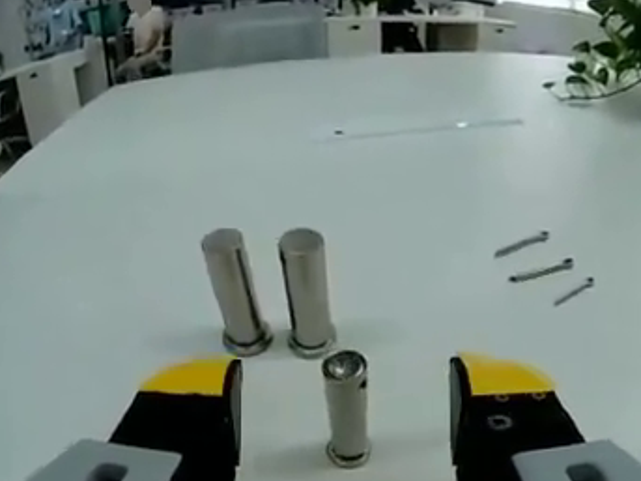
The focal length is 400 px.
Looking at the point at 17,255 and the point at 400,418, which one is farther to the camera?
the point at 17,255

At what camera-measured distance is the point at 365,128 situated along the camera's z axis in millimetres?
470

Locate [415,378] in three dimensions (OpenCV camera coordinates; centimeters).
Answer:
(4.5, 6.8, 17.9)

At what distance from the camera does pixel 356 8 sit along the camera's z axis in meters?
2.920

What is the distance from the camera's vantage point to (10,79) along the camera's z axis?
7.891ft

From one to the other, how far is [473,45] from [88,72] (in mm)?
3477

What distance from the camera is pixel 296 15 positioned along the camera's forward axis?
94.5 centimetres

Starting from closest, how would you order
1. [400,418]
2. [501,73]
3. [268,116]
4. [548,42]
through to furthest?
1. [400,418]
2. [268,116]
3. [501,73]
4. [548,42]

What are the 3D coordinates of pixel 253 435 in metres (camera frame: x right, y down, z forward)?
(-0.030, 0.087, 0.160)

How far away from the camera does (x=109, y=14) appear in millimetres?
2918

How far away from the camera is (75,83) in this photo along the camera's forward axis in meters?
2.837

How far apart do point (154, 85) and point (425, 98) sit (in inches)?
25.20

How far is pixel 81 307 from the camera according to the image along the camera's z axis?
0.743ft

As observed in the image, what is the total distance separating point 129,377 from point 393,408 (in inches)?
5.26

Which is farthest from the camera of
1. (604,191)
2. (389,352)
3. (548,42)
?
(548,42)

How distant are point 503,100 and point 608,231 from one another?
0.391m

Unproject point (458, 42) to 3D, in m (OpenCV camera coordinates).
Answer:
(1.205, -1.699, 2.977)

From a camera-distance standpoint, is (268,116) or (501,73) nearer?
(268,116)

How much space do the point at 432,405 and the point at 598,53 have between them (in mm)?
718

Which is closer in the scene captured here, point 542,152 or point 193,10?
point 542,152

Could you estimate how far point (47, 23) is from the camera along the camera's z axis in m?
3.343

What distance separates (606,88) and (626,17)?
0.151 metres

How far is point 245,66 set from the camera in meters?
0.935
